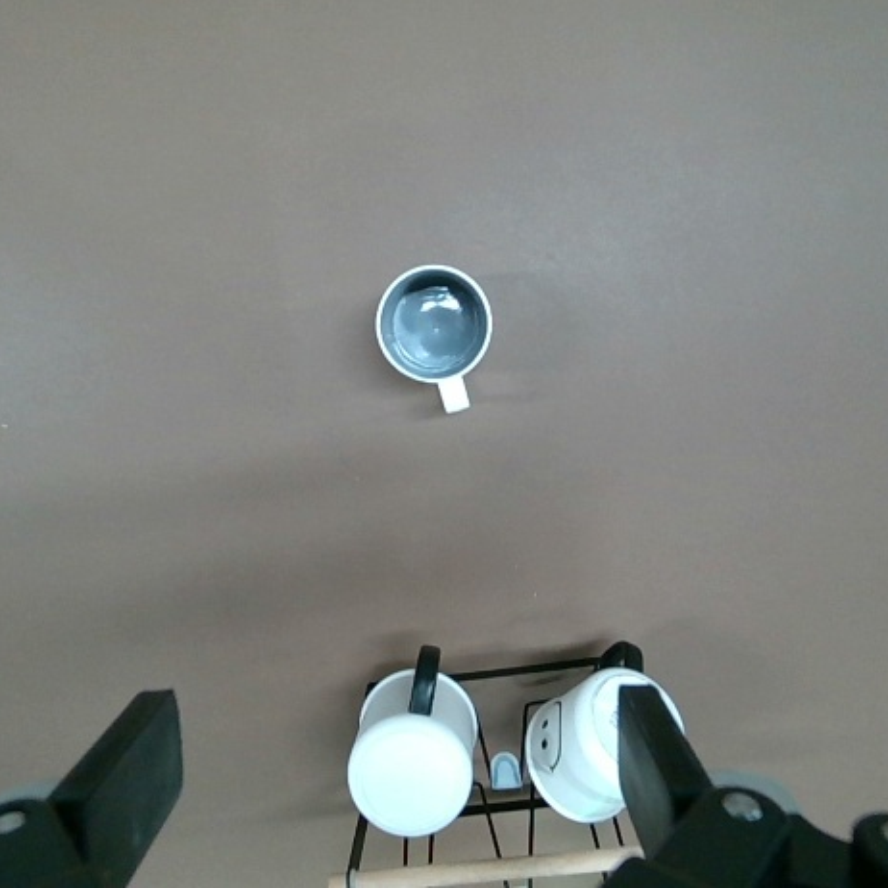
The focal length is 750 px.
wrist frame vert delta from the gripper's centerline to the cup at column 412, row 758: Down: 19.7 centimetres.
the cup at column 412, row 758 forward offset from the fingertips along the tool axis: 31.0 centimetres.
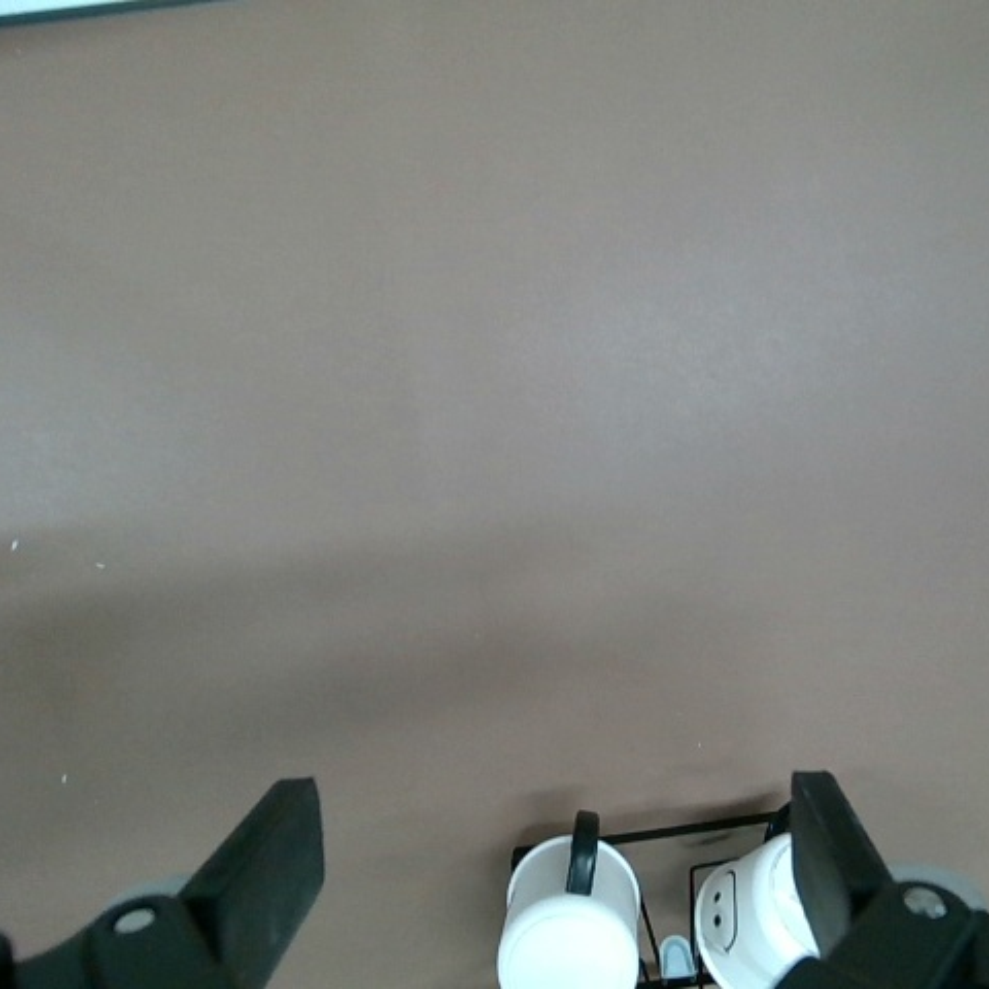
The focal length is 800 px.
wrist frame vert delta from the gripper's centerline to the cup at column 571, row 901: Down: 21.8 centimetres.
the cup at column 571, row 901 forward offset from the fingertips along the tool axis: 28.9 centimetres.
